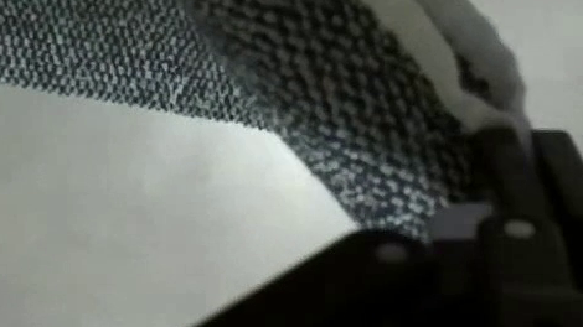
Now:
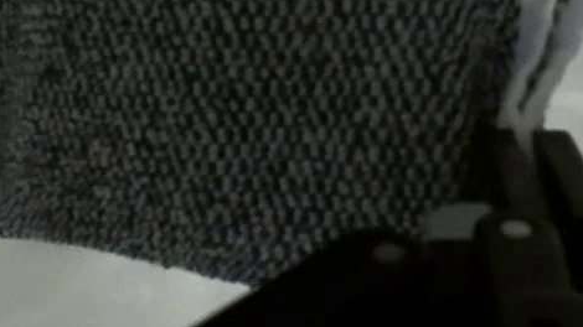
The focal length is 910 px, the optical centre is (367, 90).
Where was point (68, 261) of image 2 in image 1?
hidden
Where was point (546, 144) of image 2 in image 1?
on the gripper
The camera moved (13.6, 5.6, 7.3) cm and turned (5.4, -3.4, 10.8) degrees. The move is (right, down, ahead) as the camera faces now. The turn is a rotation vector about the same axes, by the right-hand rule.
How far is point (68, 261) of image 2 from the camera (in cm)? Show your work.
Same point in image 1: hidden, so can't triangulate
Depth ≈ 29.1 cm
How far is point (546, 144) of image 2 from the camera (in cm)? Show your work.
Same point in image 1: it moves with the camera, so can't triangulate
Depth ≈ 16.3 cm
